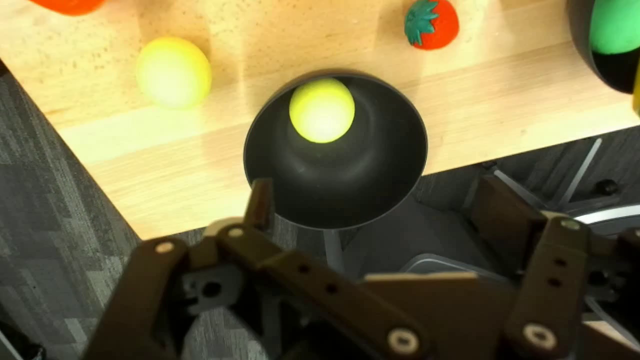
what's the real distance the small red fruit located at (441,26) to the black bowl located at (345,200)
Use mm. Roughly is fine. roughly 194mm
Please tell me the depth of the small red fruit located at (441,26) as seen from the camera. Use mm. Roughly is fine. roughly 293mm
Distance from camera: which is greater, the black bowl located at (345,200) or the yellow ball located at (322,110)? the black bowl
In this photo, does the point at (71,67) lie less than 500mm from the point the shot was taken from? yes
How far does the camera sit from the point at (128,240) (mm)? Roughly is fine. roughly 1604mm
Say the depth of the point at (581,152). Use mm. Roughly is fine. roughly 1526mm
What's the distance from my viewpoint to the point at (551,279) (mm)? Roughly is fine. roughly 83mm
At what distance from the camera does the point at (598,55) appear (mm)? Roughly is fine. roughly 333mm
